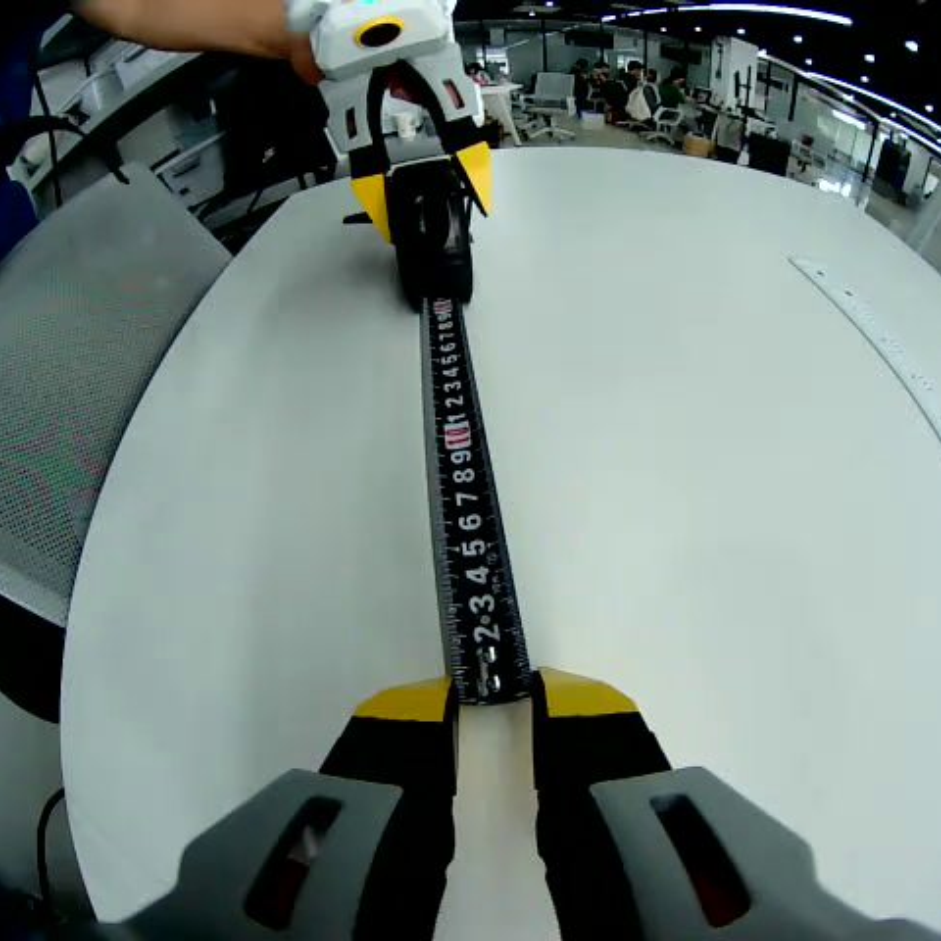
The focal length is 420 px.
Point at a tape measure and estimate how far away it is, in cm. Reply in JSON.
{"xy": [481, 628], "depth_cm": 11.8}
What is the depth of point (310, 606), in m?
0.146
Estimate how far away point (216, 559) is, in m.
0.160
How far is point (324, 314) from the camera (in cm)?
25.7
